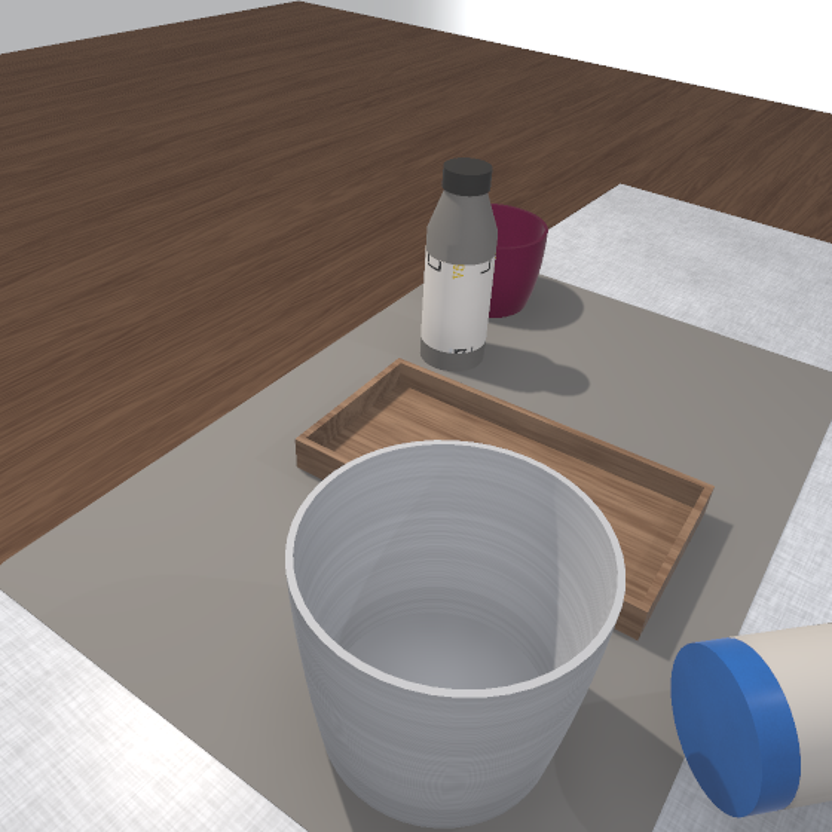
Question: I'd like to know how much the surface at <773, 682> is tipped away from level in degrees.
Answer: 6 deg

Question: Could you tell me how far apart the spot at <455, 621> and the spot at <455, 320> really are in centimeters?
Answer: 22 cm

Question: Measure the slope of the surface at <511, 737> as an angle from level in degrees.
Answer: 86 deg

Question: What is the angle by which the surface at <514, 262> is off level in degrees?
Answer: 88 deg

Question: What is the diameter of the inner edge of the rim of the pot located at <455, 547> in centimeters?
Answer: 11 cm

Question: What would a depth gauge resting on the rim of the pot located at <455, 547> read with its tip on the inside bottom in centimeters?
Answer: 10 cm

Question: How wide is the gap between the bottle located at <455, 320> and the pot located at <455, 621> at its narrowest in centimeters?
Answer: 20 cm

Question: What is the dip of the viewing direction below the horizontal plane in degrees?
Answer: 38 deg

